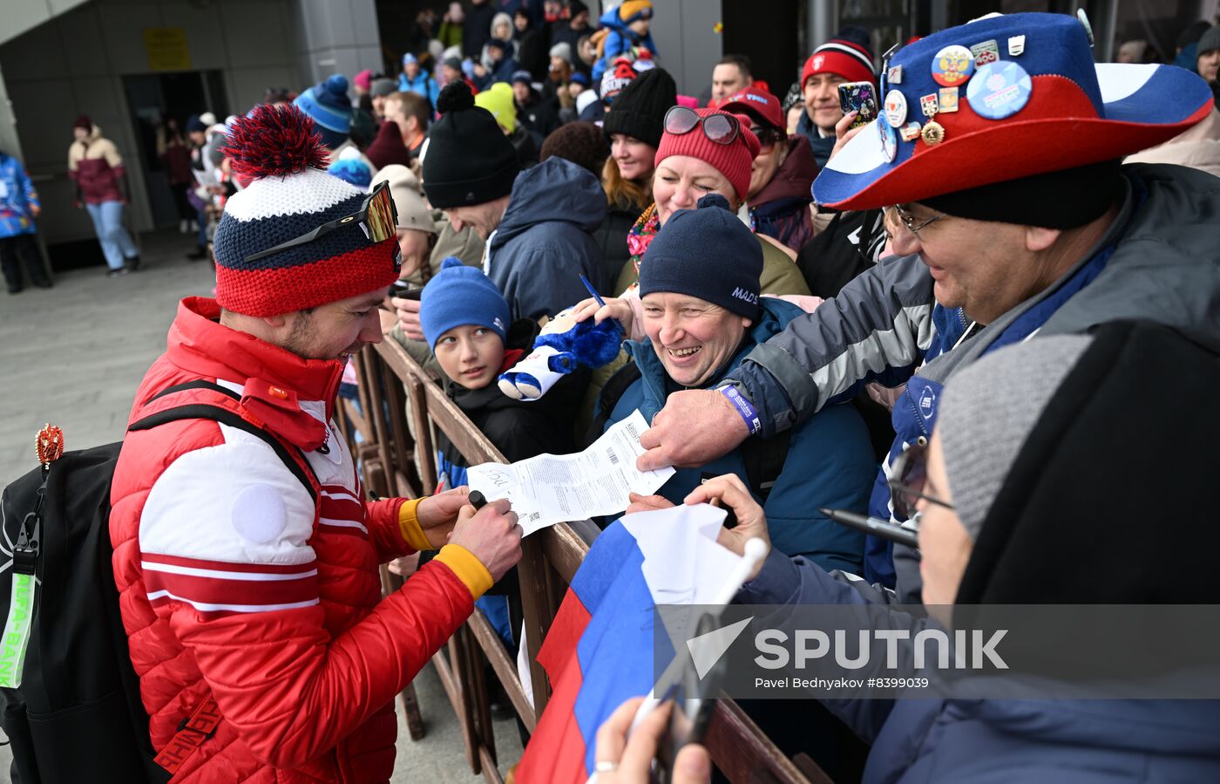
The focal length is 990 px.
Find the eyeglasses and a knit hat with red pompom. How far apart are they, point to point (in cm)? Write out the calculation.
Eyeglasses: pixel (366, 219), depth: about 116.9 cm
Knit hat with red pompom: pixel (292, 216), depth: about 112.8 cm
Offset in the image plane: about 7.5 cm
Depth offset = 116.9 - 112.8 = 4.1 cm
Straight-line distance = sqrt(offset in the image plane^2 + depth offset^2) = sqrt(7.5^2 + 4.1^2) = 8.5 cm
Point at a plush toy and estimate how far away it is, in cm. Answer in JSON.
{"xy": [561, 354], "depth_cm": 152.1}
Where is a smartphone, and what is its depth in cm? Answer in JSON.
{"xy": [688, 708], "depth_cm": 71.6}
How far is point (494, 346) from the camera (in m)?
1.758
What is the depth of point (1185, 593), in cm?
68.1
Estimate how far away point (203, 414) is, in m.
1.049
